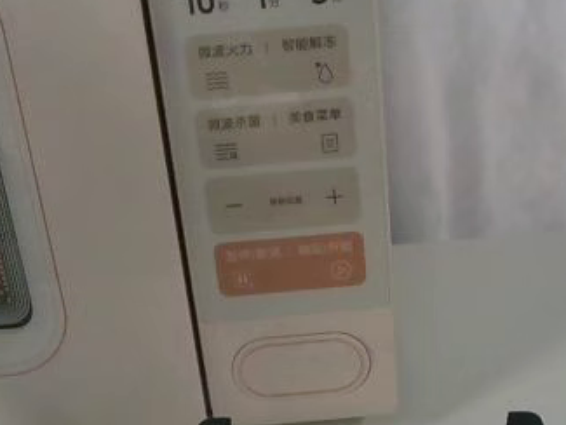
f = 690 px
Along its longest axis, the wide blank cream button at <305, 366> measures 58 millimetres.
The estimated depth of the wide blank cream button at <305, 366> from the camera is 285 millimetres.
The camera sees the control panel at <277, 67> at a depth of 245 millimetres.
